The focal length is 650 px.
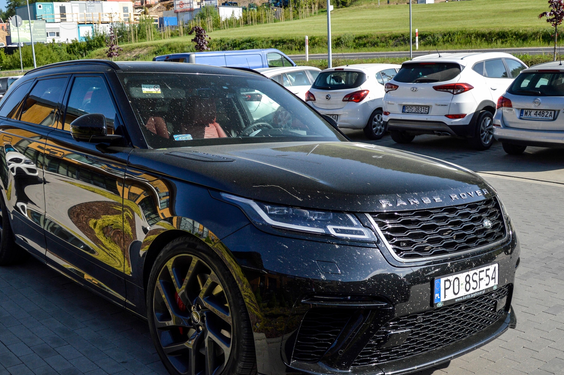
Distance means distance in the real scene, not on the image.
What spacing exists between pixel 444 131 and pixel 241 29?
57.7 meters

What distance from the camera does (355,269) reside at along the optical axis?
300 cm

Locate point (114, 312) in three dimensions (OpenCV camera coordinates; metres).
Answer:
(-1.30, 0.97, 4.94)

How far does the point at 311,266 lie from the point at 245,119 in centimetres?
178

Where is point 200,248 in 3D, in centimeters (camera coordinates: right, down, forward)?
(-42, 31, 333)

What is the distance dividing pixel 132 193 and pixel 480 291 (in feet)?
6.65

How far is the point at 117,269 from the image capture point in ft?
13.3

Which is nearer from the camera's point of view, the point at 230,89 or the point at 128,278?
the point at 128,278

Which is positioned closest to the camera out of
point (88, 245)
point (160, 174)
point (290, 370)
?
point (290, 370)

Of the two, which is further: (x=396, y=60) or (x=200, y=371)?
(x=396, y=60)

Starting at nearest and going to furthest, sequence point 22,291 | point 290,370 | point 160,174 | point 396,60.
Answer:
point 290,370 < point 160,174 < point 22,291 < point 396,60

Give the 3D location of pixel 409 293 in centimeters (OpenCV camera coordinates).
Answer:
(60, 50, 309)

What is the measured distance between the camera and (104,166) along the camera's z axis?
4139 millimetres

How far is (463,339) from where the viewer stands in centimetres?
347

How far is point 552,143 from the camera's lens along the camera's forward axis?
11146 mm

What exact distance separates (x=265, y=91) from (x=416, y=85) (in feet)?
28.4

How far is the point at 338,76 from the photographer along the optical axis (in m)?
15.6

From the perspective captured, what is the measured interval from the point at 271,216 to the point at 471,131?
10.5 meters

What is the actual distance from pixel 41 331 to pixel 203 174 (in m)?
2.01

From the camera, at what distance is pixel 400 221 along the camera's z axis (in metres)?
3.16

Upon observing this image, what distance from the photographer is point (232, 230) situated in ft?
10.3

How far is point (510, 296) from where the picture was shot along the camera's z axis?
3826 mm

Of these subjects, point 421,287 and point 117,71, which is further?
point 117,71
